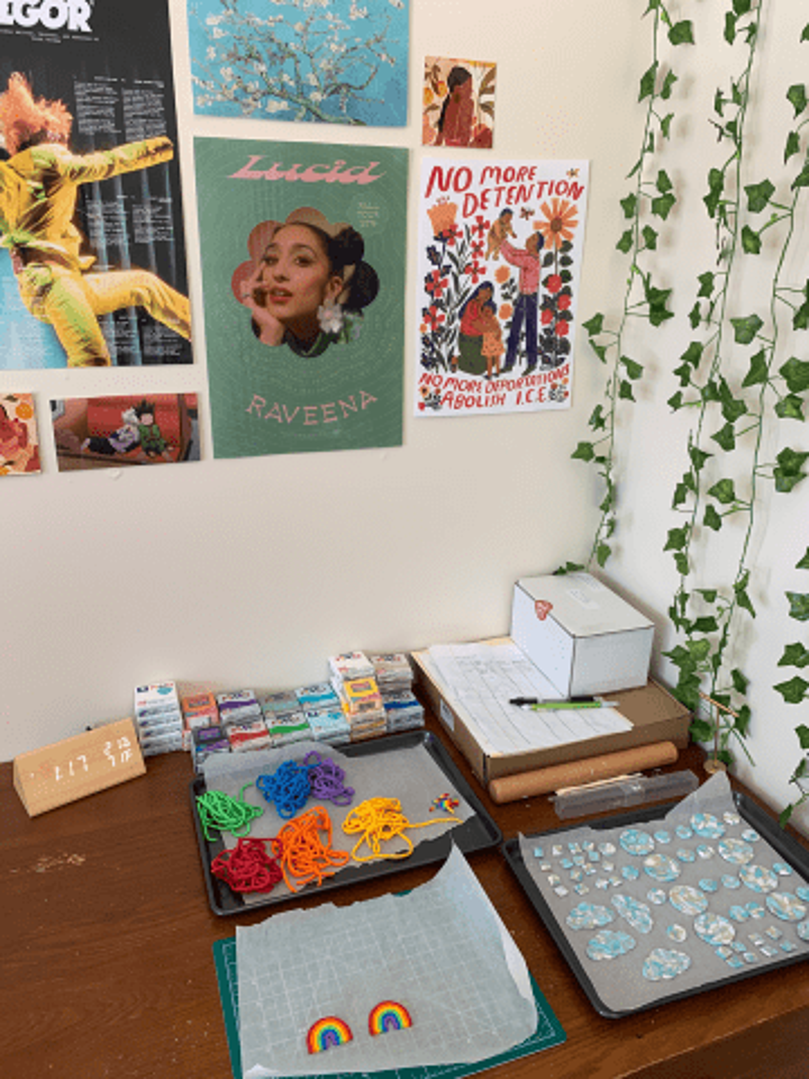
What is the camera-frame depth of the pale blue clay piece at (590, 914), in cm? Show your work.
Edges: (566, 918), (614, 916)
True span parallel to the image plane ≈ 5.5 cm
Span in pixels = √((614 − 566)² + (918 − 916)²) = 48 px
Focal length ≈ 790 px
Distance = focal length × true span / span in pixels = 790 × 5.5 / 48 = 90.5 cm
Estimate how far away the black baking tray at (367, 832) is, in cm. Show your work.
Edges: (200, 852), (469, 785)
True span parallel to the image plane ≈ 34.6 cm
Span in pixels = √((469 − 200)² + (852 − 785)²) = 277 px
Distance = focal length × true span / span in pixels = 790 × 34.6 / 277 = 98.7 cm
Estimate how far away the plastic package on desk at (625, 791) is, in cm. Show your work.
Edges: (554, 806), (698, 779)
True span parallel to the image plane ≈ 20.2 cm
Span in pixels = √((698 − 554)² + (806 − 779)²) = 147 px
Distance = focal length × true span / span in pixels = 790 × 20.2 / 147 = 108.6 cm
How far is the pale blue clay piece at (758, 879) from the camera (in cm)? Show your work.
Edges: (740, 878), (777, 878)
True span parallel to the image plane ≈ 4.6 cm
Span in pixels = 777 − 740 = 37 px
Distance = focal length × true span / span in pixels = 790 × 4.6 / 37 = 98.2 cm
